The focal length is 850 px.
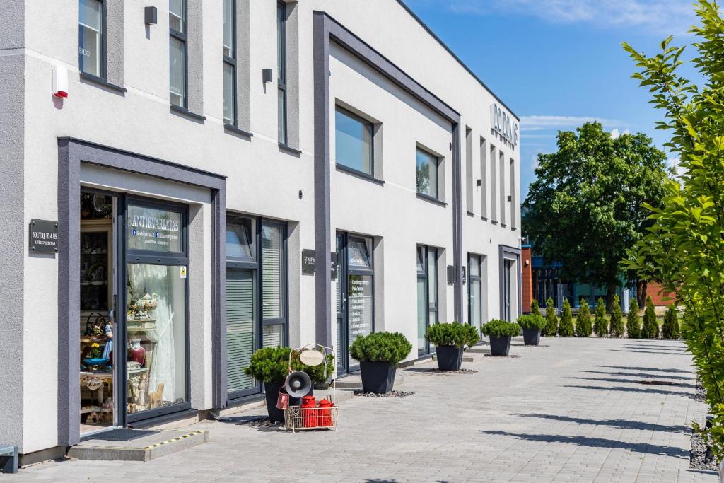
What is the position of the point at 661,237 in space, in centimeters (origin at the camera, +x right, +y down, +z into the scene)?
(190, -2, 536)

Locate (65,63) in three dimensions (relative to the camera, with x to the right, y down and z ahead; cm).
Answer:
(-322, -193, 920)

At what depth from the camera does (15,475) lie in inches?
322

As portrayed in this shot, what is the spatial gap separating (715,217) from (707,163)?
342mm

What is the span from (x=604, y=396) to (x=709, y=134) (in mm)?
11100

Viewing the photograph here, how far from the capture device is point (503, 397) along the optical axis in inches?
592

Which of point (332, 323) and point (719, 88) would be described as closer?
point (719, 88)

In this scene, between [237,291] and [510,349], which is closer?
[237,291]

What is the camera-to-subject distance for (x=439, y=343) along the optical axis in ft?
64.1

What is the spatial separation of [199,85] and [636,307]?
28358 millimetres

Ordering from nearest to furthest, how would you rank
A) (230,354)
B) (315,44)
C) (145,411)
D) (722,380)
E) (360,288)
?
(722,380) → (145,411) → (230,354) → (315,44) → (360,288)

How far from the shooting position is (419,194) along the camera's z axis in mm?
22312

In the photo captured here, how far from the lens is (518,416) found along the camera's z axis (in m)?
12.7

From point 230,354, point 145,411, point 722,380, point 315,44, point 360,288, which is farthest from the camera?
point 360,288

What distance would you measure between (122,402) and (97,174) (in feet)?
9.14

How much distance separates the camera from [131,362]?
10766mm

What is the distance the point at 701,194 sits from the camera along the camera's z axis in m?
5.11

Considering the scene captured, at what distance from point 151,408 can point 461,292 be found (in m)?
15.3

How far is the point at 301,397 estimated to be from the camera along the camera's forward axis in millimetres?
11133

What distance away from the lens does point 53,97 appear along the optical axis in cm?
899

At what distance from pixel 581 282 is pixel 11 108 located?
50.0m

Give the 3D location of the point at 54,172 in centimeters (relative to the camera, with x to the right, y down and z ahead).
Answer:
(-325, -73, 898)

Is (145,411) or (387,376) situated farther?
(387,376)
